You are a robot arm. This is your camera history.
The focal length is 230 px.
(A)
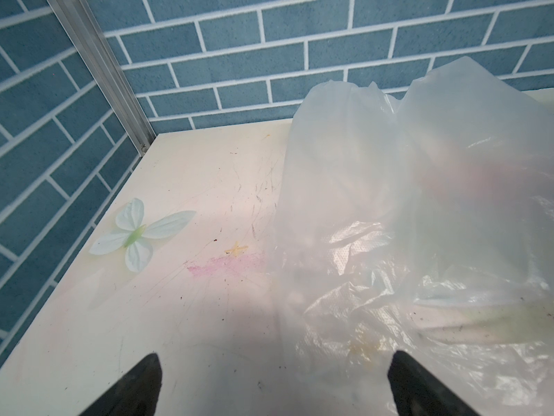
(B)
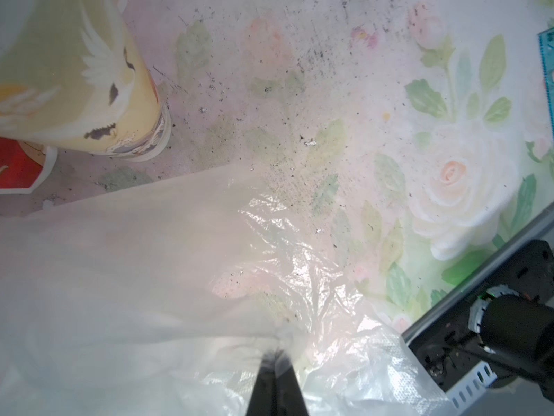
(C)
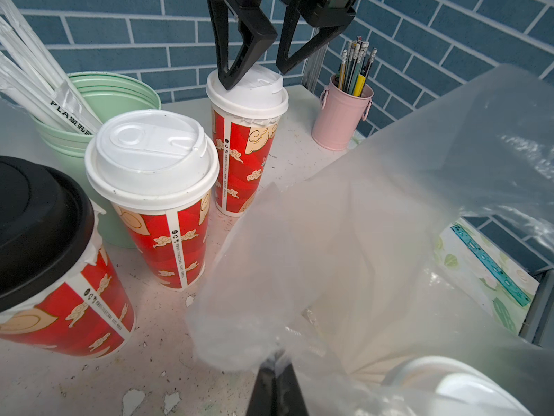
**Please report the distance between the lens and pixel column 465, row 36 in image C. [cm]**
45.9

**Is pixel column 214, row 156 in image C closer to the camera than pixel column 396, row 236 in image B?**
yes

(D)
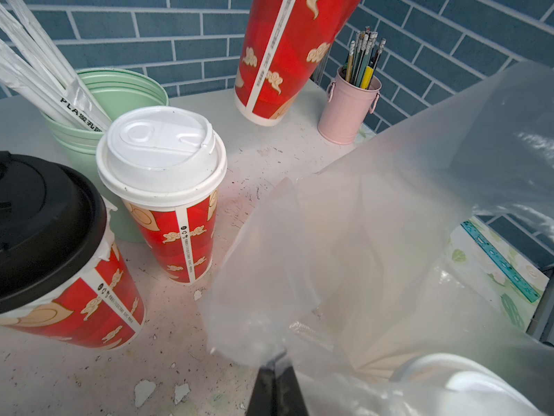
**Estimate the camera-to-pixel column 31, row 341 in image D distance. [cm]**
21.9

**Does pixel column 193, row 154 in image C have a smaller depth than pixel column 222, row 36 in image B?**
yes

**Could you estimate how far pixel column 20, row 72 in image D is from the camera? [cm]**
17.7

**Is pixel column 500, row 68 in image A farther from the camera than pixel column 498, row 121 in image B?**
yes

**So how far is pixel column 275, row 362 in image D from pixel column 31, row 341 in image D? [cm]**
28.8

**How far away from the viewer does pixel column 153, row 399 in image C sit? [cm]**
21.2

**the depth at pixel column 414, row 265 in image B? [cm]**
25.6

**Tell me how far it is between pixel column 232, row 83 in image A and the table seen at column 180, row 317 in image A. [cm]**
31.9

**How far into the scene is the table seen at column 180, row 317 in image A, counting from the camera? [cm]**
18.5

